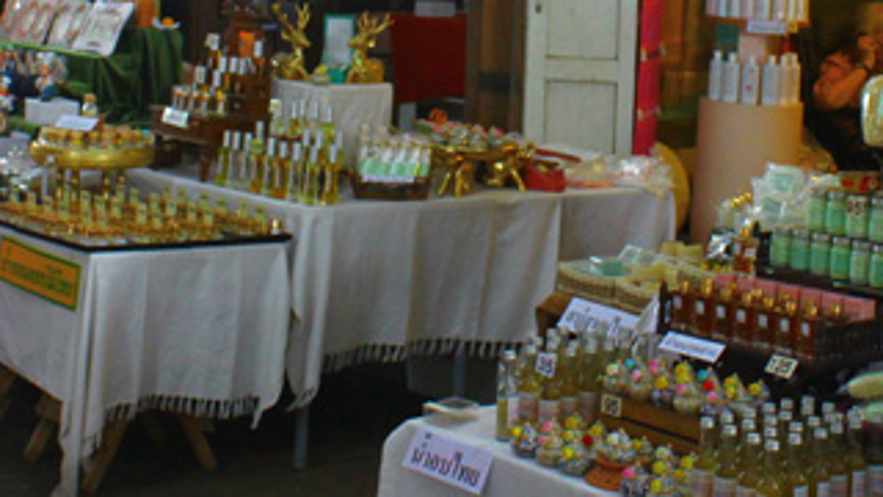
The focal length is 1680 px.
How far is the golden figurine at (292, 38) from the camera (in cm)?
687.3
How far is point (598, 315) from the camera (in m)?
4.742
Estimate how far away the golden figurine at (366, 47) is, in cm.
694.5
